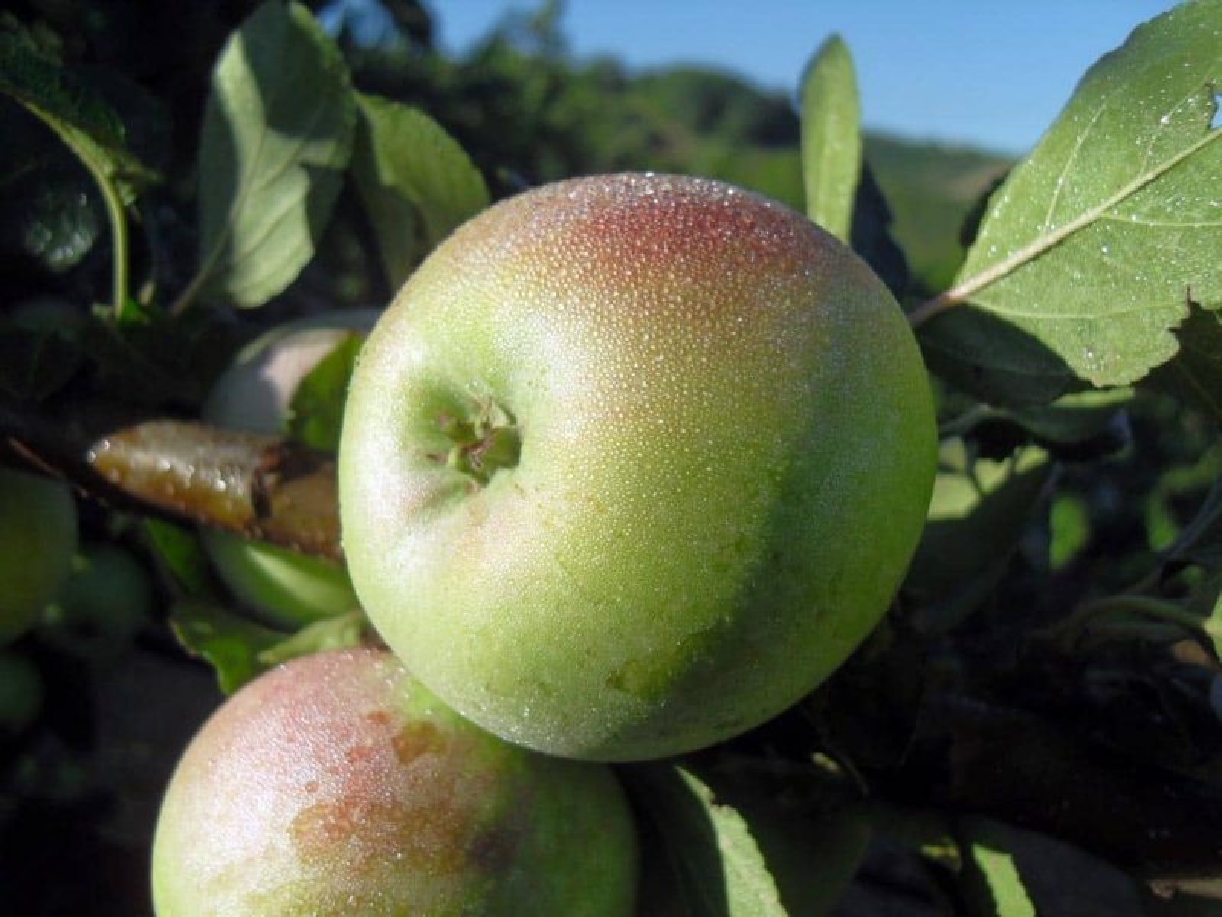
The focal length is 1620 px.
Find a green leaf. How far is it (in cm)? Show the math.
Pixel: (831, 138)
Opposite edges: (831, 37), (833, 234)
Size in the image = sqrt((833 - 831)^2 + (234 - 37)^2) = 197 px
Actual size ≈ 2.9 cm
Distance from the camera = focal length * actual size / size in the image = 1620 * 2.9 / 197 = 23.8 cm
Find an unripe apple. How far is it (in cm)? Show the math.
Pixel: (633, 463)
Opposite edges: (381, 633), (889, 294)
Size in the image = sqrt((889 - 381)^2 + (633 - 294)^2) = 611 px
Actual size ≈ 6.8 cm
Distance from the camera = focal length * actual size / size in the image = 1620 * 6.8 / 611 = 18.0 cm
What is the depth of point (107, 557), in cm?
35.2
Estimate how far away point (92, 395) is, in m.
0.251
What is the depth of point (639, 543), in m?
0.174
